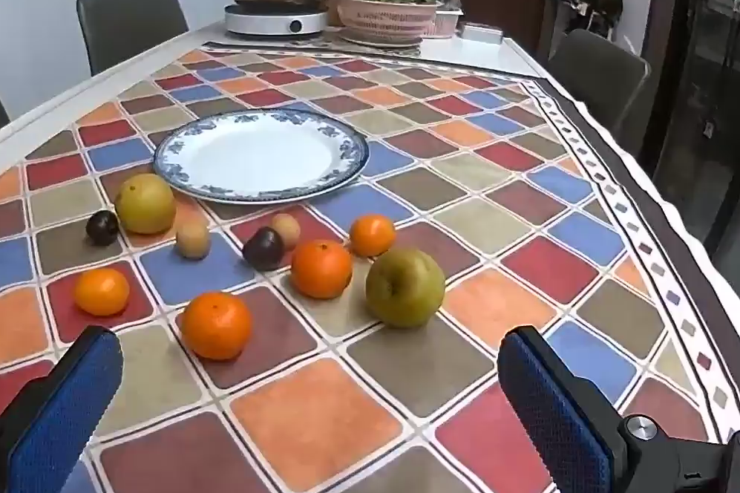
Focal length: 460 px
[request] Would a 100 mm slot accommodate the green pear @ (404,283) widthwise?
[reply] yes
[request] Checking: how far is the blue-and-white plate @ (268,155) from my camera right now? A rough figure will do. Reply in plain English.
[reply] 466 mm from the camera.
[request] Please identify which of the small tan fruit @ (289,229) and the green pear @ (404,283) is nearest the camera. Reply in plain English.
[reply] The closer one is the green pear.
